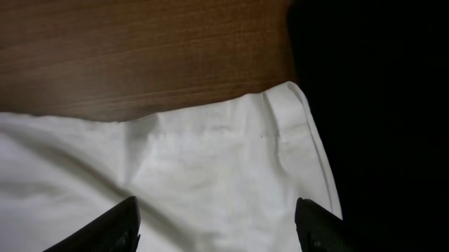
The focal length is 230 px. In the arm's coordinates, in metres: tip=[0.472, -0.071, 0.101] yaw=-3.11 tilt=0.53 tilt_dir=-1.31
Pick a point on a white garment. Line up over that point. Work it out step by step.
White garment: at (217, 163)
Where the gripper would land: (238, 176)
Error right in the picture ≈ -0.018 m
Error up in the picture ≈ 0.011 m
Picture right, in the arm's axes = (cos(yaw), sin(yaw)) = (cos(-3.11), sin(-3.11)) = (-1.000, -0.032)
Picture up, in the arm's axes = (-sin(yaw), cos(yaw)) = (0.032, -1.000)
Move = error right × picture right + error up × picture up = -0.018 × (-1.000, -0.032) + 0.011 × (0.032, -1.000) = (0.018, -0.010) m
New position = tip + move = (0.472, -0.071) + (0.018, -0.010) = (0.490, -0.081) m
Distance to move = √(0.018² + (-0.010)²) = 0.021 m
Lined up before moving (within 0.02 m)? 0.021 ≥ 0.02, so no
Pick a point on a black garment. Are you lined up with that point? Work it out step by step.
Black garment: at (367, 43)
Where the gripper would land: (238, 176)
Error right in the picture ≈ 0.102 m
Error up in the picture ≈ 0.108 m
Picture right, in the arm's axes = (cos(yaw), sin(yaw)) = (cos(-3.11), sin(-3.11)) = (-1.000, -0.032)
Picture up, in the arm's axes = (-sin(yaw), cos(yaw)) = (0.032, -1.000)
Move = error right × picture right + error up × picture up = 0.102 × (-1.000, -0.032) + 0.108 × (0.032, -1.000) = (-0.099, -0.111) m
New position = tip + move = (0.472, -0.071) + (-0.099, -0.111) = (0.373, -0.182) m
Distance to move = √((-0.099)² + (-0.111)²) = 0.149 m
Lined up (within 0.02 m)? 0.149 ≥ 0.02, so no
